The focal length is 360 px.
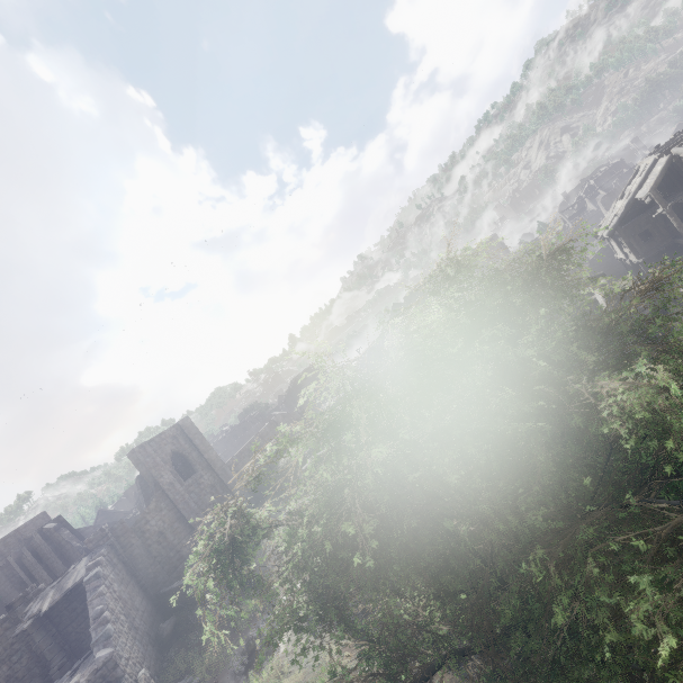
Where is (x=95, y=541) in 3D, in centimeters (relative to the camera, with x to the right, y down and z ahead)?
(-1697, 1379, 2496)

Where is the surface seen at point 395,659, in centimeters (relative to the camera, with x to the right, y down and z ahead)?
(59, 349, 399)

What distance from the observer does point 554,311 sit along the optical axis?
401 cm

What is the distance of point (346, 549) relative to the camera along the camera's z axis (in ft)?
11.3

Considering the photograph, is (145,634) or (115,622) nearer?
(115,622)

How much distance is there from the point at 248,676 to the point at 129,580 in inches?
513

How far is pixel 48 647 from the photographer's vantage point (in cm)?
2267

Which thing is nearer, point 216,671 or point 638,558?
point 638,558

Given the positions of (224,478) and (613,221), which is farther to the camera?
(224,478)

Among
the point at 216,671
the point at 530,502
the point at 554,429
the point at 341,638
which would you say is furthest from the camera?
the point at 216,671

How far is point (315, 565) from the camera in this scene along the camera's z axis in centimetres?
539

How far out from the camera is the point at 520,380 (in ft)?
14.0

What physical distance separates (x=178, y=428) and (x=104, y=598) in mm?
15371

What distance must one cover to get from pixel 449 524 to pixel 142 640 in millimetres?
25990

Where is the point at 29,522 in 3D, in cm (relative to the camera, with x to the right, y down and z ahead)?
(-3610, 2099, 4196)

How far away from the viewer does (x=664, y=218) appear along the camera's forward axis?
27.5 meters

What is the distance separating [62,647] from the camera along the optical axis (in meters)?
23.1

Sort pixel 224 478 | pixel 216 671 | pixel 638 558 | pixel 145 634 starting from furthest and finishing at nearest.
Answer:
pixel 224 478
pixel 145 634
pixel 216 671
pixel 638 558

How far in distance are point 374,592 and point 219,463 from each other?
35.2m

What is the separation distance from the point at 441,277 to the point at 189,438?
1352 inches

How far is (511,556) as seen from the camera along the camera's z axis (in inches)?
158

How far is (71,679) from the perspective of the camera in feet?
59.5

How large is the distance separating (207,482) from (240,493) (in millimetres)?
3347
